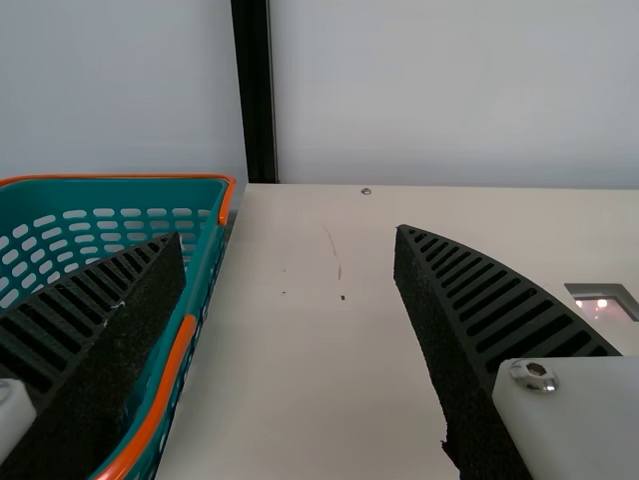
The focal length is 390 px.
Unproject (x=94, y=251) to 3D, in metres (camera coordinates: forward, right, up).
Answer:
(0.538, -0.313, -0.025)

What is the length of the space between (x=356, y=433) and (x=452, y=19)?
1.556 ft

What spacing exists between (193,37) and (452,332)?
51.9cm

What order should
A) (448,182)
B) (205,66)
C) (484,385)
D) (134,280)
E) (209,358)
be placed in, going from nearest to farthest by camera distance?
(484,385)
(134,280)
(209,358)
(205,66)
(448,182)

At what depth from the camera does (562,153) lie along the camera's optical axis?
0.582 m

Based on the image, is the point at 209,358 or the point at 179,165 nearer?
the point at 209,358

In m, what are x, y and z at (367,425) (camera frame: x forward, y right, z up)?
(0.299, 0.037, -0.148)

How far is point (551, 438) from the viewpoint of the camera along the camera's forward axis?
0.058 metres

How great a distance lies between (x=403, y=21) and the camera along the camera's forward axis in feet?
1.567

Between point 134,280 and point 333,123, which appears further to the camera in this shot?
point 333,123

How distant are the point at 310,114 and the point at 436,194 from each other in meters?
0.211

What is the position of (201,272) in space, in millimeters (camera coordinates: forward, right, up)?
(343, -105, -34)

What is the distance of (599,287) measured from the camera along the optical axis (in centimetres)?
41.6

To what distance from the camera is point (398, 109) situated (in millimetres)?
543

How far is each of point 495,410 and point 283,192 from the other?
0.494 meters

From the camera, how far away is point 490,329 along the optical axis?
0.276ft

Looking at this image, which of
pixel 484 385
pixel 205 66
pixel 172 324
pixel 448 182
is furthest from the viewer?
pixel 448 182

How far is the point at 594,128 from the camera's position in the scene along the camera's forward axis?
55.8 centimetres

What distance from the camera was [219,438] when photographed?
29.0 cm

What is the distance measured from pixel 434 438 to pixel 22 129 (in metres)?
0.662

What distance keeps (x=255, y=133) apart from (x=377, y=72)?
0.183 metres

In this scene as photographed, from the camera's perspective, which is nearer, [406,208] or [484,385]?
[484,385]

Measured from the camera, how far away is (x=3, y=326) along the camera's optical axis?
8.2cm
